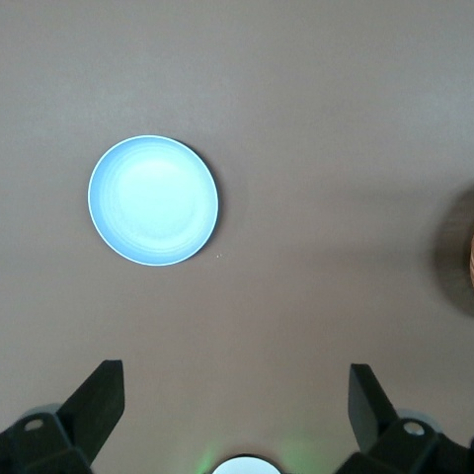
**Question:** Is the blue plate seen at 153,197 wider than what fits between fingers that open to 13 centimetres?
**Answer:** yes

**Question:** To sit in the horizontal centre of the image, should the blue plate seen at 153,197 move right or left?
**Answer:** right

